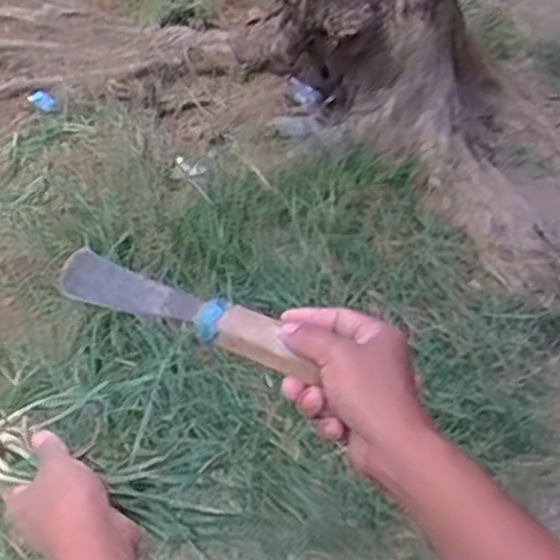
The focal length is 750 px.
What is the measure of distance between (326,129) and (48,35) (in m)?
0.845

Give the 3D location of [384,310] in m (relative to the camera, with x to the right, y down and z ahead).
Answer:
(0.228, 0.065, 1.643)

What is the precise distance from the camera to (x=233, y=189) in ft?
5.658

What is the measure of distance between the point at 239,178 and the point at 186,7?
2.277 ft

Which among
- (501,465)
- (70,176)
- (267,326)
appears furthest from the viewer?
(70,176)

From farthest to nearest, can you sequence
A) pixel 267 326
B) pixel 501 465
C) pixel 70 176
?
pixel 70 176
pixel 501 465
pixel 267 326

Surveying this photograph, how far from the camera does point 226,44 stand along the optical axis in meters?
2.097

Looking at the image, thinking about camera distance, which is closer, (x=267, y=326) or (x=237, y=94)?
(x=267, y=326)

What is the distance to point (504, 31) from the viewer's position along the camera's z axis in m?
2.476

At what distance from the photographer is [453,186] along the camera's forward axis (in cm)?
195.3

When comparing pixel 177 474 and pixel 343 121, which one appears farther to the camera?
pixel 343 121

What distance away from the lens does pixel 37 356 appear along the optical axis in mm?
1477

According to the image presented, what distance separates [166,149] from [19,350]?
653mm

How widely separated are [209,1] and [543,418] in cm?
145.6

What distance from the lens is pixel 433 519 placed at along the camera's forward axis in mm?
412

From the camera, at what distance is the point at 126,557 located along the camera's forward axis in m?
0.428

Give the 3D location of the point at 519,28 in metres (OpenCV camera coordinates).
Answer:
(0.820, -0.860, 2.525)

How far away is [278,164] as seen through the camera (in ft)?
5.910

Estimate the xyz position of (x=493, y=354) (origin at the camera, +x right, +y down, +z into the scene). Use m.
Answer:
(0.473, 0.165, 1.663)

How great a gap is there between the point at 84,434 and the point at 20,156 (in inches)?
30.49

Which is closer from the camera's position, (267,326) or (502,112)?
(267,326)

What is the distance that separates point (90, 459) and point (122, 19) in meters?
1.349

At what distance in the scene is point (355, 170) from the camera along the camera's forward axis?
1879mm
